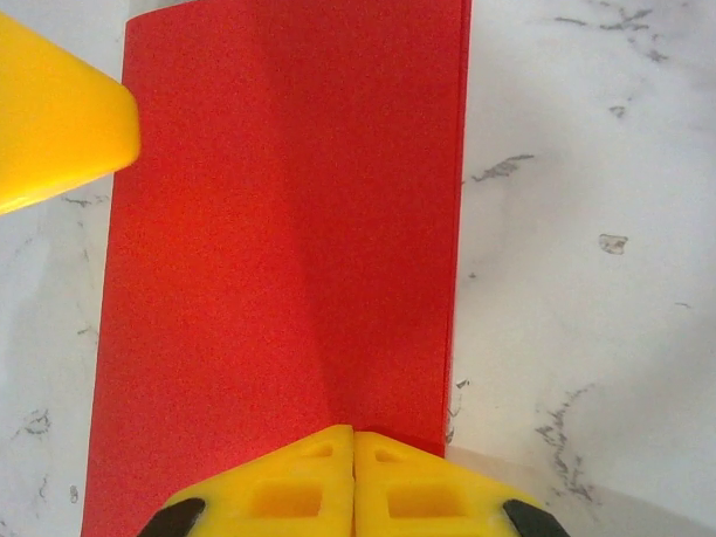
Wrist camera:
> Between point x=142, y=507 and point x=453, y=480, which is nearer the lens? Answer in a sentence.
Looking at point x=453, y=480 and point x=142, y=507, what sits nearer the lens is point x=453, y=480.
> Checking: how far is point x=596, y=34 from my camera right now? Roughly is fine. Answer in a sentence.
The photo places point x=596, y=34 at a depth of 8 cm.
> Say which is nearer to the lens: point x=71, y=351 or point x=383, y=163. Answer in a sentence.
Between point x=71, y=351 and point x=383, y=163, the one that comes first in depth is point x=383, y=163.
> Would you say point x=542, y=480 sits under 20 cm away from the camera? (Y/N)
Y
> please estimate depth for point x=404, y=49
Roughly is fine. Answer in a sentence.
Point x=404, y=49 lies at roughly 9 cm from the camera.
> Not the pixel distance, the real one: how far is point x=71, y=351 from point x=596, y=34? Roughly is fine. Answer in a sentence.
A string stretched from point x=71, y=351 to point x=596, y=34 would measure 15 cm.
